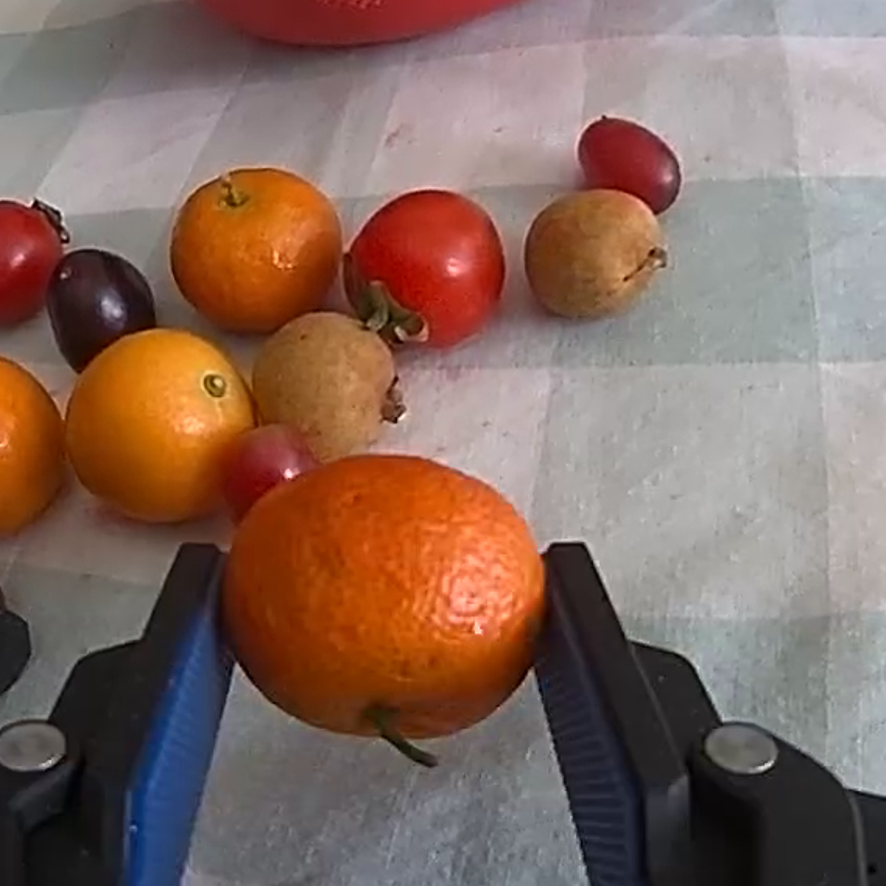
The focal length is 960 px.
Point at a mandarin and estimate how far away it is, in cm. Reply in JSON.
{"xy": [386, 595], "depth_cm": 9.9}
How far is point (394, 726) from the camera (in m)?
0.102
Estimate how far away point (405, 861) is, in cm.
12.9
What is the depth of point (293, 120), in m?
0.264
